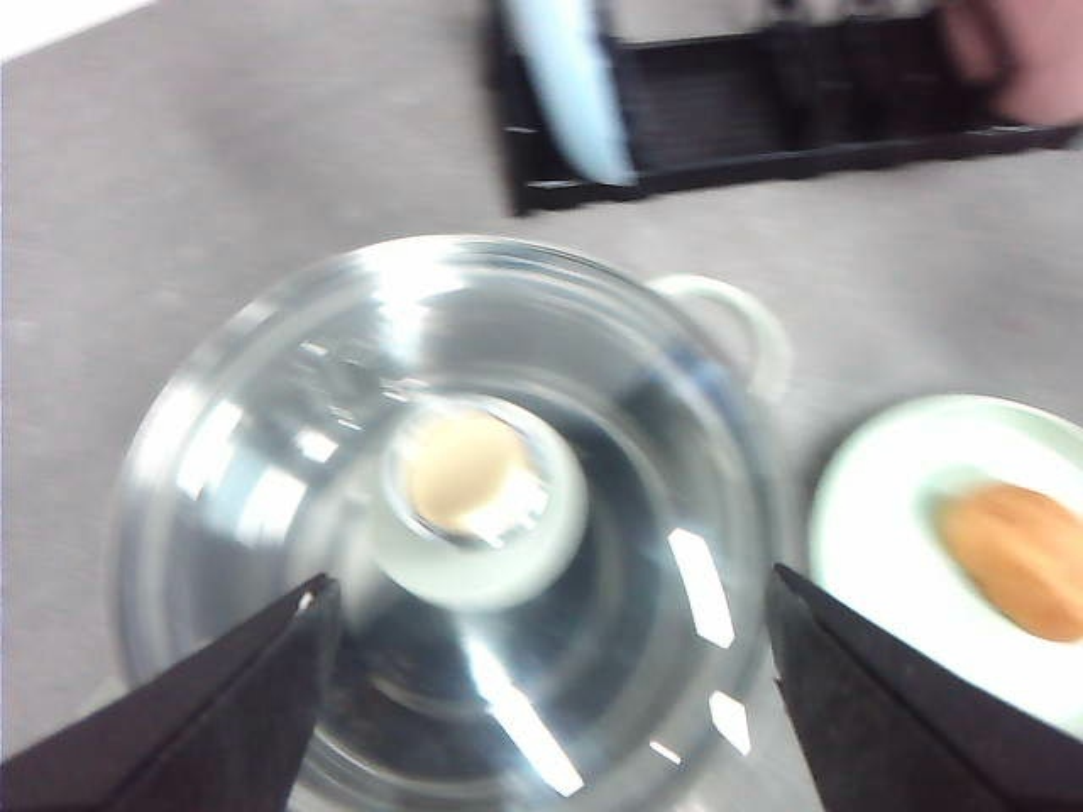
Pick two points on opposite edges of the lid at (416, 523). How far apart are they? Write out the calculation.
True span ≈ 23.8 cm
Edge pixels: (122, 523), (775, 523)
Apparent span = 775 − 122 = 653 px
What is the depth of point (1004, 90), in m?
0.493
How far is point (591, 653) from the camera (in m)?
0.370
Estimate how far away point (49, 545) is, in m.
0.405
